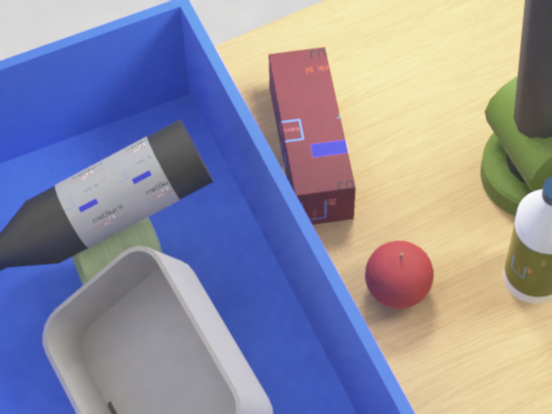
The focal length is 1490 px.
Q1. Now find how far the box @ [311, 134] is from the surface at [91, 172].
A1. 0.9 ft

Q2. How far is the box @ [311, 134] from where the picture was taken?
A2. 5.6 ft

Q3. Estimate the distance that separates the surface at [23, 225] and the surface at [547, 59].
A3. 1.9 ft

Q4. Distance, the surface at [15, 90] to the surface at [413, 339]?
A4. 1.7 ft

